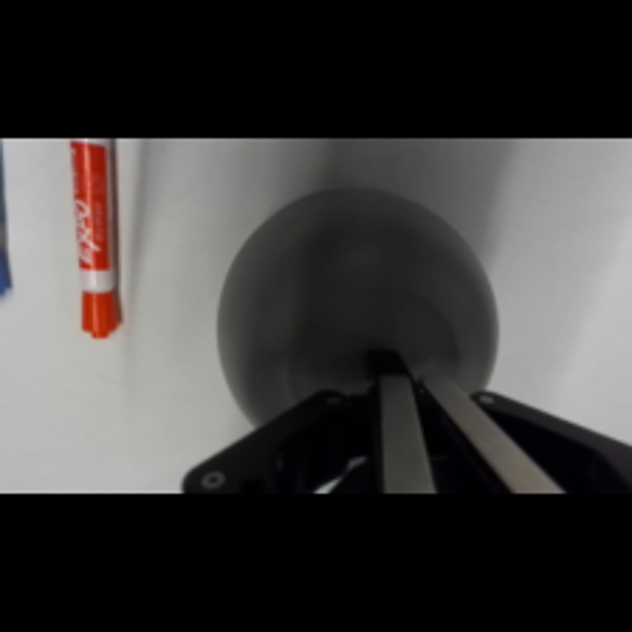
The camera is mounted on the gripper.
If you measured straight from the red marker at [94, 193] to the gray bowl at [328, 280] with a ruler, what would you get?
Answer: Approx. 136mm
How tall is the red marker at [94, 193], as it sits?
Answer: Approx. 15mm
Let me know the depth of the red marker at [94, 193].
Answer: Approx. 180mm
